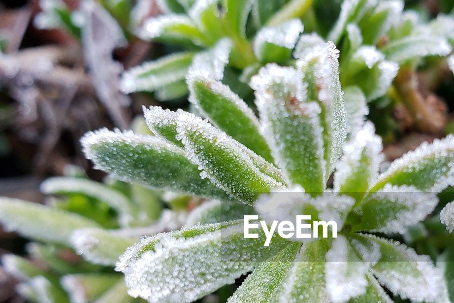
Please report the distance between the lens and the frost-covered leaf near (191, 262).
Approx. 11.0 centimetres.
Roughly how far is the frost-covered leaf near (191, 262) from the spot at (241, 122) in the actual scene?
Approx. 2.0 centimetres.
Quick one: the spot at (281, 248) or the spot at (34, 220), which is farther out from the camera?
The spot at (34, 220).
